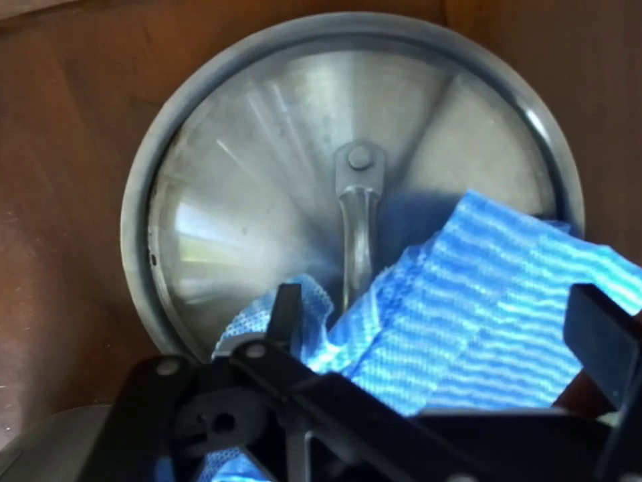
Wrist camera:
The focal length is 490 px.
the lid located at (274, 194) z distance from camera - 20.4 cm.
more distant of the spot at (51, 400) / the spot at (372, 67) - The spot at (51, 400).
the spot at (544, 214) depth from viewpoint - 19.8 cm.
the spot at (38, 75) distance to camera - 19.5 cm.
